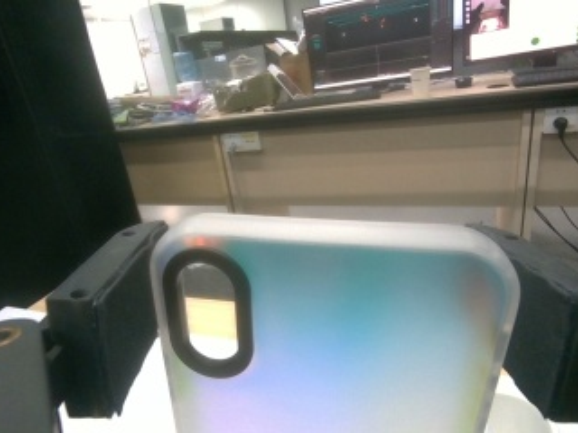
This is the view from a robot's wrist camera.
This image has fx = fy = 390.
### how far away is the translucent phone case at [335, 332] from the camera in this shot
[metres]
0.08

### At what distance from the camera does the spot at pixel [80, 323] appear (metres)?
0.07

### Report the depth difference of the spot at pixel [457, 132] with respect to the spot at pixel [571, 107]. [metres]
0.19

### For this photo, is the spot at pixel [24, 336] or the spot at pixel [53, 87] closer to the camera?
spot at pixel [24, 336]

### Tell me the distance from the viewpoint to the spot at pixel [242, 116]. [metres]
1.55

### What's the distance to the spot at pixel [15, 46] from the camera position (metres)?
1.23

